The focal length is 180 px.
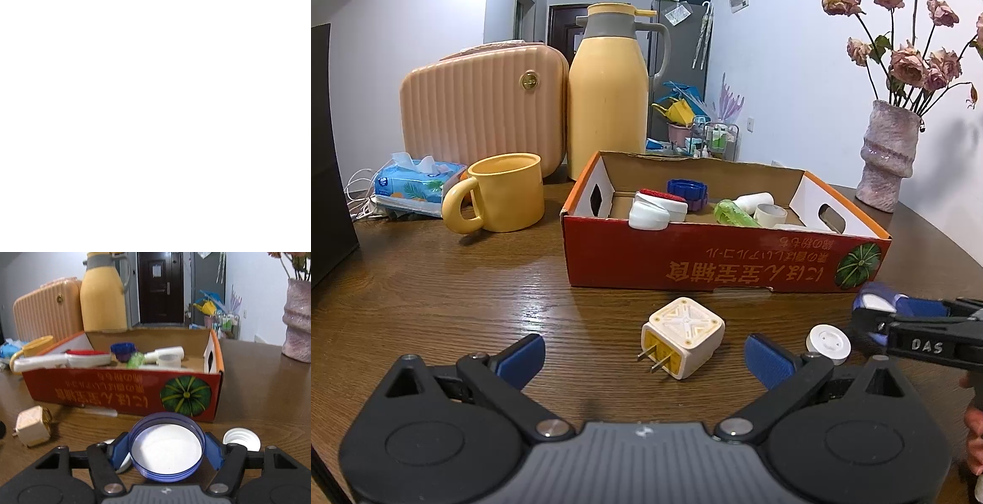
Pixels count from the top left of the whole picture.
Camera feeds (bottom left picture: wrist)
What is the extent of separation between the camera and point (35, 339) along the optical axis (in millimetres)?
533

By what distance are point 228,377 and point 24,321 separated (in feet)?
2.219

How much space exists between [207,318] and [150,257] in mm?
2750

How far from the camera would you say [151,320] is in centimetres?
457.2

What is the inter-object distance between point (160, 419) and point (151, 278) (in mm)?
4691

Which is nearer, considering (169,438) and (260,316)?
(169,438)

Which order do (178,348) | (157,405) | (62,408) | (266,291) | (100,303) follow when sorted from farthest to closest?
1. (266,291)
2. (100,303)
3. (178,348)
4. (62,408)
5. (157,405)

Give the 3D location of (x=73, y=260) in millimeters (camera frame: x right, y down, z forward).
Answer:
(-1334, -1917, 2213)

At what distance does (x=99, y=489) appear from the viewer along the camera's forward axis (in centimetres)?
5.3

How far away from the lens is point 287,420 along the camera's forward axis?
7.83 inches

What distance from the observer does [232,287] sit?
79.71 inches

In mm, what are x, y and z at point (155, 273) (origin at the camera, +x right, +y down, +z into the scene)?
(-32, -2673, 3983)

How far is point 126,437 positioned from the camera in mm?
126

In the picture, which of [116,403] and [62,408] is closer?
[116,403]

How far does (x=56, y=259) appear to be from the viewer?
2216 mm

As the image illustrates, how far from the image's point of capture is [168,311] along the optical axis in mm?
4360

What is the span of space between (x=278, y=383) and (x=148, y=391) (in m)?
0.260
